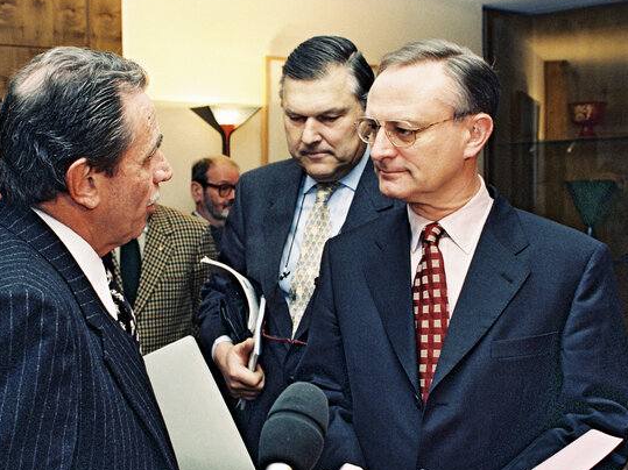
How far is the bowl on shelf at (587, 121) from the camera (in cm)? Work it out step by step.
Edges: (568, 114), (604, 114)
Physical size ≈ 25.3 cm
Apparent size = 604 - 568 = 36 px
Focal length ≈ 750 px
Depth = focal length * physical size / apparent size = 750 * 25.3 / 36 = 527.1 cm
